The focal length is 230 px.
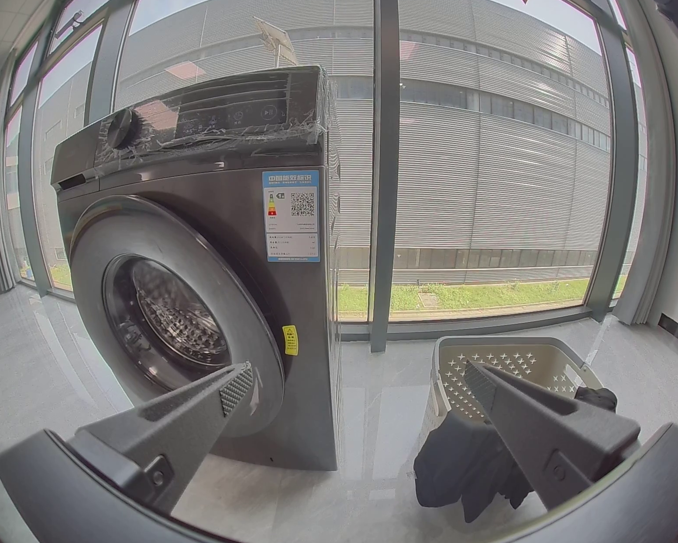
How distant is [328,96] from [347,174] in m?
0.633

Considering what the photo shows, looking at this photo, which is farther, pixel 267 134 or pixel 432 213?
pixel 432 213

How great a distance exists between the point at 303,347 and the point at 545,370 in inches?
24.96

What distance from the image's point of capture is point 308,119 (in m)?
0.207

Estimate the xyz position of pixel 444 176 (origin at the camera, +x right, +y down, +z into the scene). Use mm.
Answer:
(434, -388, 827)

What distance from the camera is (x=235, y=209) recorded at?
0.255 meters

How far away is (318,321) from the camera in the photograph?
309mm

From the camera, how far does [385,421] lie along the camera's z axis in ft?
2.133

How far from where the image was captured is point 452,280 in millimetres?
1004

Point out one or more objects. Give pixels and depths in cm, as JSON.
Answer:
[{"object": "basket", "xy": [529, 354], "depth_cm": 46.7}]

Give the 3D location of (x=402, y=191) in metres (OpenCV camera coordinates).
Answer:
(0.259, -0.322, 0.866)

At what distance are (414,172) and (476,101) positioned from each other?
42.0 cm

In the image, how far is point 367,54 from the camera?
2.142 ft

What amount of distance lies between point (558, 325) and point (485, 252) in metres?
0.717

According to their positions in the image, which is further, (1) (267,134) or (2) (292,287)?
(2) (292,287)

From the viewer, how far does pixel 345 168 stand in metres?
0.824

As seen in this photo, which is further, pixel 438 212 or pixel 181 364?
pixel 438 212

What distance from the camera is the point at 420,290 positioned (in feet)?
3.370
